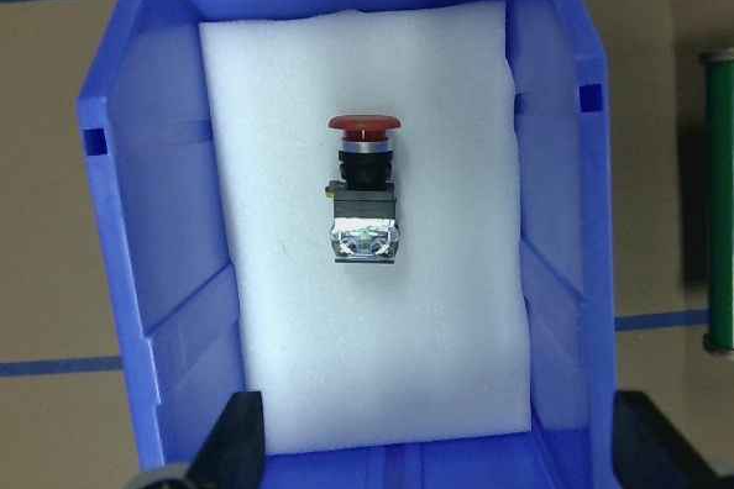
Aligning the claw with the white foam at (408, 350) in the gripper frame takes 8 mm to the left and 55 mm down.
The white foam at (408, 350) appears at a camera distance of 344 mm.
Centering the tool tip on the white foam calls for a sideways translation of 8 mm to the left.
